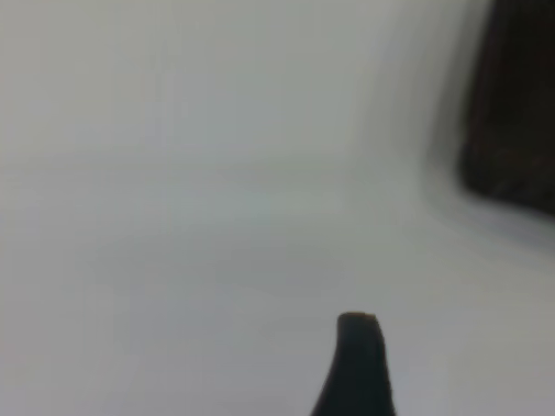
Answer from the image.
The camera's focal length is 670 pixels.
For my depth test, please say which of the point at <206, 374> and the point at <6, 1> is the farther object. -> point at <6, 1>
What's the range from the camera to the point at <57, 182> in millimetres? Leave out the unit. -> 570
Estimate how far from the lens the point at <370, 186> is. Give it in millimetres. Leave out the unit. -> 582
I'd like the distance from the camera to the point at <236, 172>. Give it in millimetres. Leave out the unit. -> 583
